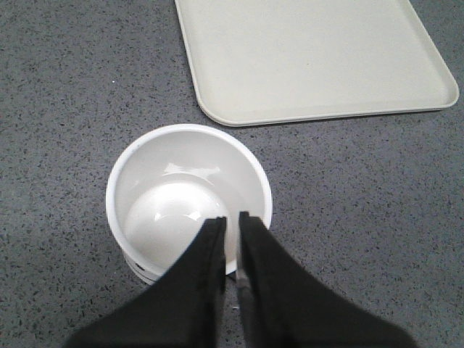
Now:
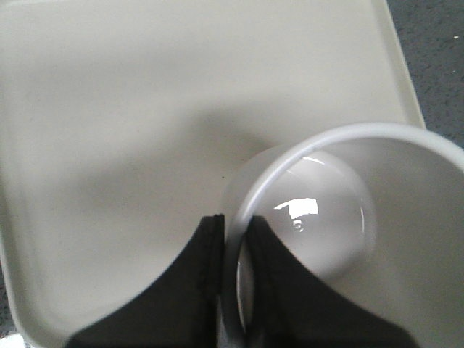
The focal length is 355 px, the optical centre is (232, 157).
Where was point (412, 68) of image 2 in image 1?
[425, 26]
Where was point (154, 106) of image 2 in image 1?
[264, 23]
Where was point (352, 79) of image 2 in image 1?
[385, 26]
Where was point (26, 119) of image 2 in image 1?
[198, 20]
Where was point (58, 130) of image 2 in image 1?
[214, 27]
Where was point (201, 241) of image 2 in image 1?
on the gripper
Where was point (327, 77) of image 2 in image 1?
[368, 23]
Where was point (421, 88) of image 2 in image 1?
[433, 37]
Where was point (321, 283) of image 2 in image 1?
on the gripper
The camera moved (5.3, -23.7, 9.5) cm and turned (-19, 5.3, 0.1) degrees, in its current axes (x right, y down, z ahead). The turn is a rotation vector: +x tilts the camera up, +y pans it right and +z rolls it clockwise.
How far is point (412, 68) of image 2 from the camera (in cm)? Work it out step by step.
Match in image 1: (425, 26)
Lens distortion: small
With the camera's turn undone = (425, 26) rotated by (19, -5.3, -0.1) degrees = (418, -122)
Shift in y = -122 - 68 = -190 px
Pixels from centre = -122 - 157 = -279 px
Depth = (focal length * move down - pixels from centre * move ahead) / shift = (355 * (-23.7) - (-279) * 9.5) / (-190) = (-8413.5 - (-2650.5)) / (-190) = -5763 / (-190) = 30.3 cm
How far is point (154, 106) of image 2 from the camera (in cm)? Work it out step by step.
Match in image 1: (264, 23)
Lens distortion: small
With the camera's turn undone = (264, 23) rotated by (19, -5.3, -0.1) degrees = (234, -136)
Shift in y = -136 - 106 = -242 px
Pixels from centre = -136 - 157 = -293 px
Depth = (focal length * move down - pixels from centre * move ahead) / shift = (355 * (-23.7) - (-293) * 9.5) / (-242) = (-8413.5 - (-2783.5)) / (-242) = -5630 / (-242) = 23.3 cm
